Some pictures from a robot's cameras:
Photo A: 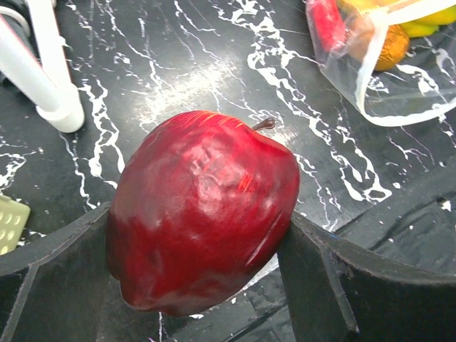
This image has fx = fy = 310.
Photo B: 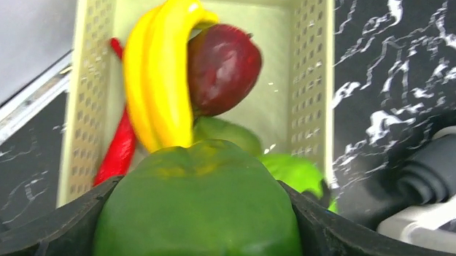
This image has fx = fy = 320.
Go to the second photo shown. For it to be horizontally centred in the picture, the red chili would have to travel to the right.
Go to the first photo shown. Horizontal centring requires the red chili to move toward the left.
